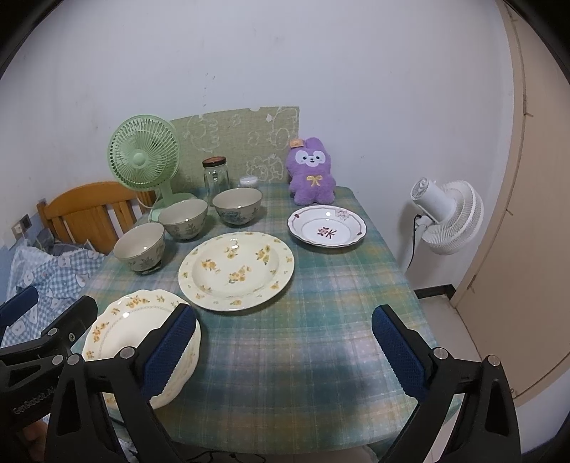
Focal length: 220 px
Operator: Is the pink-rimmed plate located at (319, 225) too wide to grasp if the fingers open to 10 in?
Robot: No
Operator: Across the image, toward the green fan, which way does the large yellow-flowered plate located at (236, 270) need to go? Left or right?
Robot: left
Operator: Which way across the photo must the large round flowered plate located at (129, 319) be dragged so that it reaches the pink-rimmed plate located at (319, 225)? Answer right or left.
Robot: right
Operator: On the screen, which way vertically is the pink-rimmed plate located at (319, 225) from the green fan? Up or down?
Robot: down
Operator: If the robot picked up the green fan and carried it over to the large round flowered plate located at (129, 319), would it move up or down in the image?
Robot: down
Operator: Judging by depth from the camera, is the large round flowered plate located at (129, 319) closer or farther than the pink-rimmed plate located at (319, 225)?
Robot: closer
Operator: From the large yellow-flowered plate located at (236, 270), which vertical direction in the image leads to the green fan? Say up or down.
Robot: up
Operator: Does the large round flowered plate located at (129, 319) have to move farther from or closer to the camera to get to the green fan?
Robot: farther
